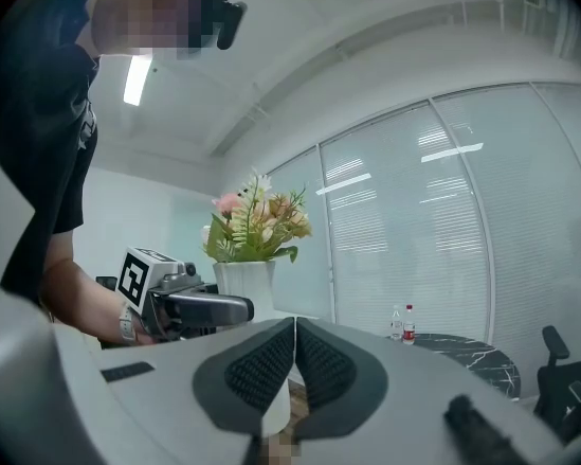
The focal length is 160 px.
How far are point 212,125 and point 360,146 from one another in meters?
2.522

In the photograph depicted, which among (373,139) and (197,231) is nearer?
(373,139)

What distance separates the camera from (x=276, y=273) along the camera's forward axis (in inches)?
64.03

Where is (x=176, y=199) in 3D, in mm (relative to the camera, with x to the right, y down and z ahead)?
(-1832, -540, 2242)

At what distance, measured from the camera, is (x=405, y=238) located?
0.928 metres

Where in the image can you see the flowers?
(256,224)

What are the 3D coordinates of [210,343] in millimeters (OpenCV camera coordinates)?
(-41, 56, 66)

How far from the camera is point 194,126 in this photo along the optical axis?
2.289m

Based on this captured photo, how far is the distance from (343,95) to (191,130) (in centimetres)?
256.6

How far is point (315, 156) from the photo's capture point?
1.497 meters

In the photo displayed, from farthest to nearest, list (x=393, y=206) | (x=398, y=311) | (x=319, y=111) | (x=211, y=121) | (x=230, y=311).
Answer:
(x=211, y=121)
(x=319, y=111)
(x=393, y=206)
(x=398, y=311)
(x=230, y=311)

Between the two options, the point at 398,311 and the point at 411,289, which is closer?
the point at 398,311

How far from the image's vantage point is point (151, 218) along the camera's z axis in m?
1.940

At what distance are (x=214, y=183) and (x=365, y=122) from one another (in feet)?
8.560

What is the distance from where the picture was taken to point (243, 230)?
0.166m

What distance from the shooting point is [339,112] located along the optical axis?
137.1cm

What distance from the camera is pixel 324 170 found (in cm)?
141.9

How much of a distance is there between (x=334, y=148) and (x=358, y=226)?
0.770 m
